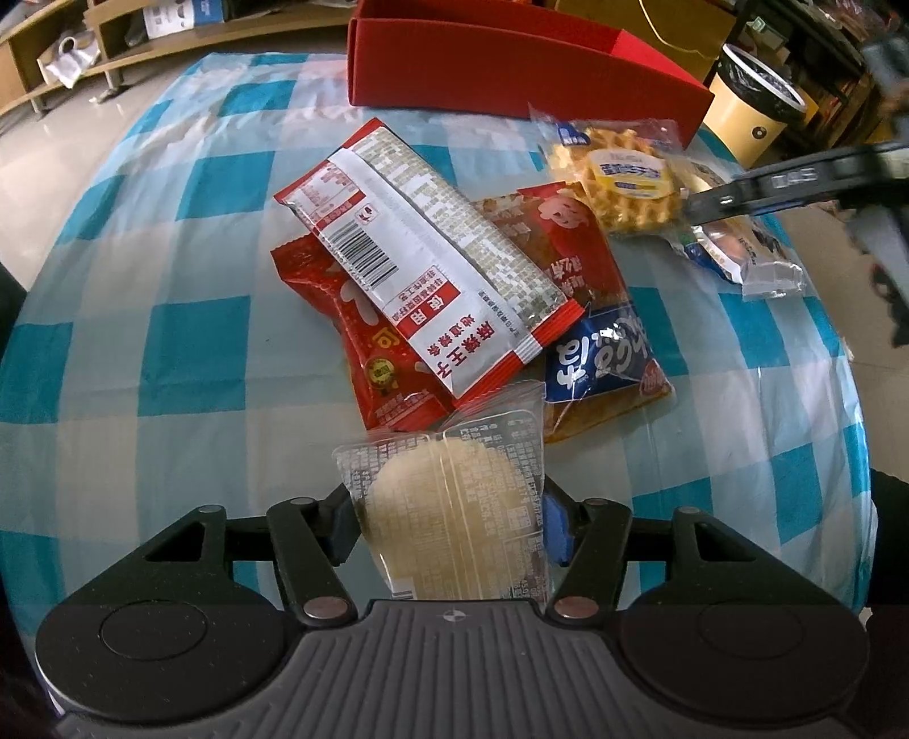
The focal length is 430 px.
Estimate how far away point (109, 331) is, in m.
0.160
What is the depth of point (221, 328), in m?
0.173
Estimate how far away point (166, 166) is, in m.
0.202
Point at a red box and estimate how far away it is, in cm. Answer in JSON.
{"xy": [497, 57], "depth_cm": 22.1}
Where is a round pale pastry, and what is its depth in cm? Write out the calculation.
Location: (443, 503)
Edges: (365, 520), (534, 517)
Size in pixels = sqrt((534 - 365)**2 + (520 - 517)**2) = 169 px
Physical size ~ 4.8 cm
Distance from the camera = focal length * physical size / size in pixels = 430 * 4.8 / 169 = 12.2 cm
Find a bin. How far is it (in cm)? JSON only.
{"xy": [755, 103], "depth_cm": 61.5}
